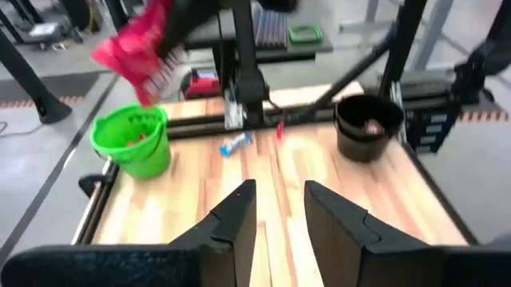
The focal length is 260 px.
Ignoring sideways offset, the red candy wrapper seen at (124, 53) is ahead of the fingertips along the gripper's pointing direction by 9 centimeters.
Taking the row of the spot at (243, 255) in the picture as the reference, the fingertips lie above it.
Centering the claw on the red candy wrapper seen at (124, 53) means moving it 10 centimeters left and 6 centimeters up.
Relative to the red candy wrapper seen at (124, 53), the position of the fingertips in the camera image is lower.
